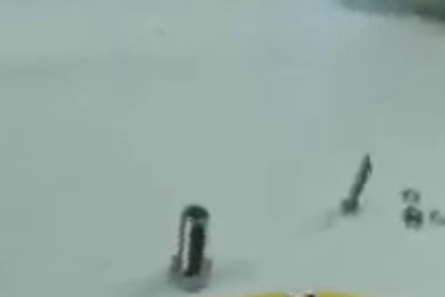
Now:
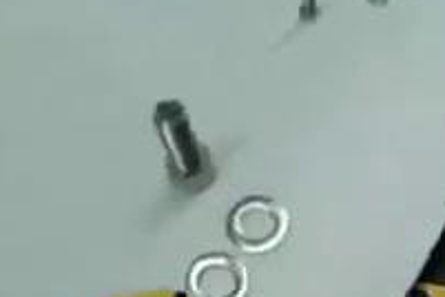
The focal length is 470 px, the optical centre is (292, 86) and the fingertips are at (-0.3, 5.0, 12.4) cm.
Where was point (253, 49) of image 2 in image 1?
[290, 215]
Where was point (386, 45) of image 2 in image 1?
[402, 259]
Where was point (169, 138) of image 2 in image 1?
[186, 234]
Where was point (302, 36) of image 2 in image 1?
[336, 225]
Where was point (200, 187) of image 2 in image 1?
[190, 288]
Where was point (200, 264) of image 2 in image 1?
out of view
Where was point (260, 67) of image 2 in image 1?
[286, 228]
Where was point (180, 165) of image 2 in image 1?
[184, 261]
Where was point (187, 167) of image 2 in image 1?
[189, 266]
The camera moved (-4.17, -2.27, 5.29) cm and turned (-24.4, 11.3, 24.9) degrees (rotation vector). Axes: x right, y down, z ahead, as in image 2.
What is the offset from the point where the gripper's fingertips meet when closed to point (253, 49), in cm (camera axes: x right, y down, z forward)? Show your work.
In image 1: (290, 215)
Lens distortion: small
Without the rotation = (290, 215) rotated by (24.4, -11.3, -24.9) degrees = (210, 26)
Shift in x = 210 − 253 = -43 px
Pixels from centre = 210 − 292 = -82 px
Depth = (focal length × move right − pixels from centre × move ahead) ÷ shift = (470 × (-4.17) − (-82) × 5.29) ÷ (-43) = (-1959.9 − (-433.78)) ÷ (-43) = -1526.12 ÷ (-43) = 35.5 cm
Right of the camera = (x − centre x) × depth ÷ focal length = (253 − 292) × 35.5 ÷ 470 = -2.9 cm
Down from the camera = (y − centre y) × depth ÷ focal length = (49 − 86) × 35.5 ÷ 470 = -2.8 cm
Offset = (right, down, depth) − fingertips = (-2.9, -2.8, 35.5) − (-0.3, 5.0, 12.4) = (-2.6, -7.8, 23.1) cm
Between the fingers? no
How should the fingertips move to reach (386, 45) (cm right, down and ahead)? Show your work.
In image 1: (402, 259)
Lens distortion: too large to triangulate
Depth ≈ 36.7 cm
Right of the camera = (x − centre x) × depth ÷ focal length = (386 − 292) × 36.7 ÷ 470 = 7.3 cm
Down from the camera = (y − centre y) × depth ÷ focal length = (45 − 86) × 36.7 ÷ 470 = -3.2 cm
Offset = (right, down, depth) − fingertips = (7.3, -3.2, 36.7) − (-0.3, 5.0, 12.4) = (7.6, -8.2, 24.3) cm
Between the fingers? no
